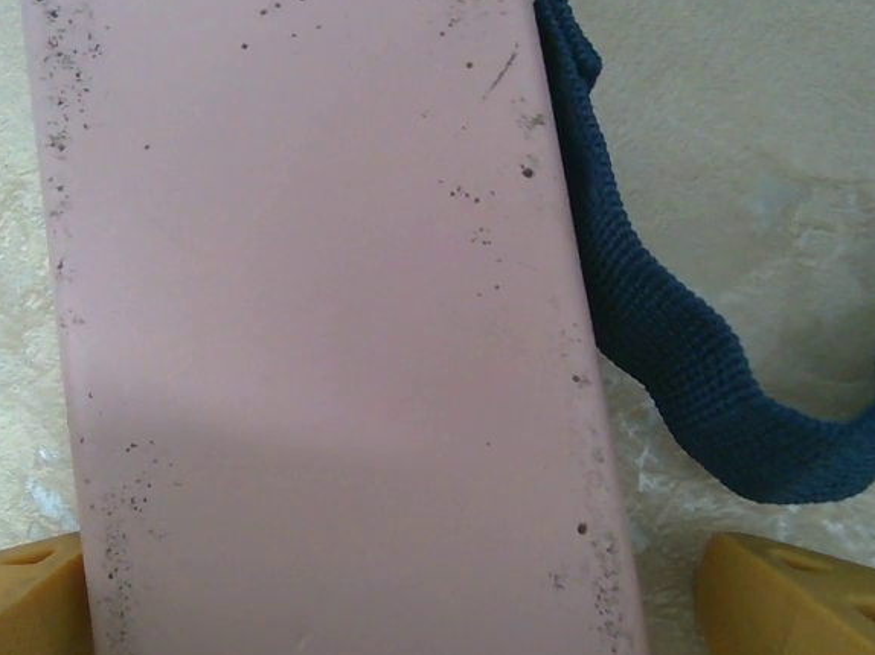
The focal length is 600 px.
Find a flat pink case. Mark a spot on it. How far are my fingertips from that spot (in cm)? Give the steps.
Where the fingertips would meet: at (412, 559), depth ≈ 9.4 cm
Flat pink case: at (328, 363), depth ≈ 7.3 cm
Ahead = object depth - fingertip depth = 7.3 - 9.4 = -2.1 cm
Right of the fingertips ≈ -1.0 cm
Down from the fingertips ≈ -3.1 cm
Straight-line distance = sqrt(ahead^2 + right^2 + down^2) = sqrt((-2.1)^2 + (-1.0)^2 + (-3.1)^2) = 3.9 cm
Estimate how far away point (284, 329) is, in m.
0.073
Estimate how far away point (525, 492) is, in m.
0.072
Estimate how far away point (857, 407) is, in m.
0.094
